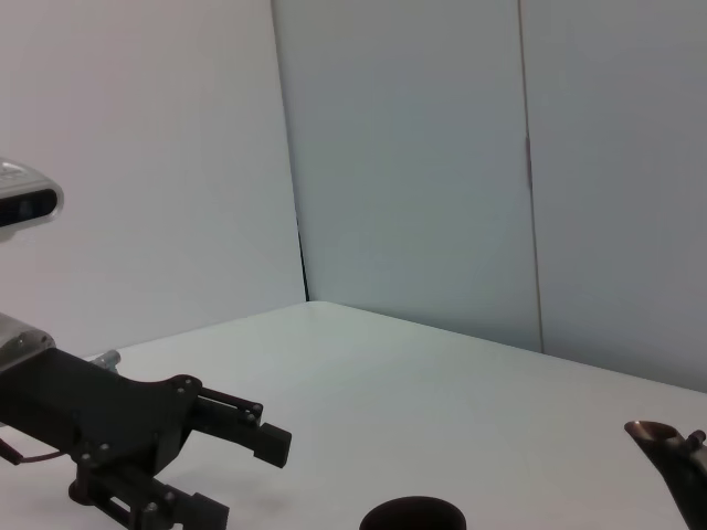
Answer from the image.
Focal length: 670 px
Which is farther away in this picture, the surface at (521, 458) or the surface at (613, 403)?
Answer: the surface at (613, 403)
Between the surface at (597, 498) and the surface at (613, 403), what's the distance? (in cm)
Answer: 13.6 centimeters
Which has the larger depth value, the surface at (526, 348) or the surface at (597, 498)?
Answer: the surface at (526, 348)
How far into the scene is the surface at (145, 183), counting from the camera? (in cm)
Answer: 77.9 centimeters
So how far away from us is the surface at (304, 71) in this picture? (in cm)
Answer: 83.7 centimeters
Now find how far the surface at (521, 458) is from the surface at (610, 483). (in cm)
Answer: 5.7 centimeters
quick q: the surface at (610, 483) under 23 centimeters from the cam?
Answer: no
